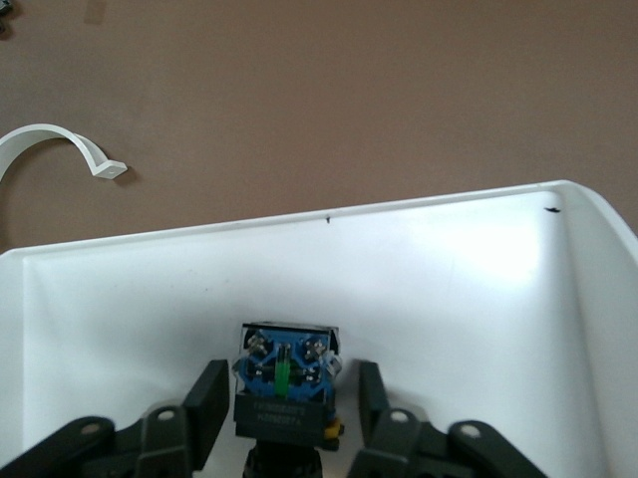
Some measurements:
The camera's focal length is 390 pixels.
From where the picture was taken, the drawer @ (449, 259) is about 161 mm away.
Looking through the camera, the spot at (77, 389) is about 193 mm away.
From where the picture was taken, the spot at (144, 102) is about 426 mm away.
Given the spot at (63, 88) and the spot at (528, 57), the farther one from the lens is the spot at (63, 88).
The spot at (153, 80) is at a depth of 426 mm.
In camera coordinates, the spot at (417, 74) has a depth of 380 mm.
